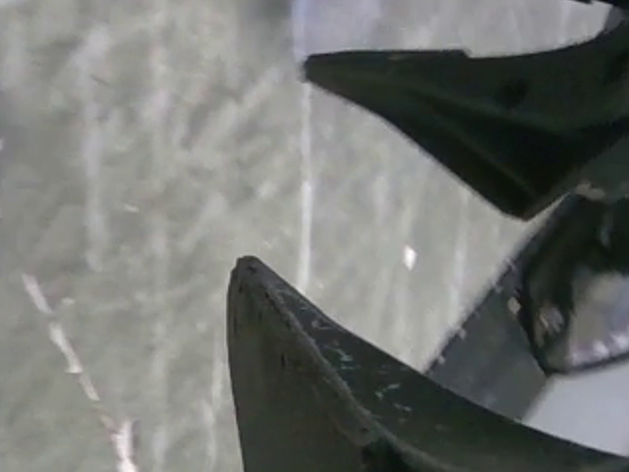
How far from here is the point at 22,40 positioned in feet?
0.742

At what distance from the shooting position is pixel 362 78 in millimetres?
259

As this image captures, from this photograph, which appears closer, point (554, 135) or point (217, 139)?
point (554, 135)

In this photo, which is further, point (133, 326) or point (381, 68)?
point (133, 326)

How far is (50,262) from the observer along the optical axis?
256 millimetres

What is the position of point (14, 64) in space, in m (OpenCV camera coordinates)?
(-0.083, -0.048, 0.227)

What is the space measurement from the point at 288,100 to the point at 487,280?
8.47 inches

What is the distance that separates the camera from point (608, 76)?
0.199m

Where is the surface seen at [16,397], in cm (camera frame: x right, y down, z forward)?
(-9.3, 5.1, 26.0)

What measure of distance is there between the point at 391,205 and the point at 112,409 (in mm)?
168

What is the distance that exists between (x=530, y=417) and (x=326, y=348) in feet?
1.710

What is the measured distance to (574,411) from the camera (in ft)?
2.162

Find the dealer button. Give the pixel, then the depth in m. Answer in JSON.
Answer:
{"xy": [334, 6], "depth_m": 0.334}

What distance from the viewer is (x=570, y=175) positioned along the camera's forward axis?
0.239 meters

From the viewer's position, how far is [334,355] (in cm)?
10.2

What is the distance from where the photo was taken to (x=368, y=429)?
0.079 metres

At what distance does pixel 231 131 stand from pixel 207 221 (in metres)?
0.033

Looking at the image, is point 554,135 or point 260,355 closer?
point 260,355
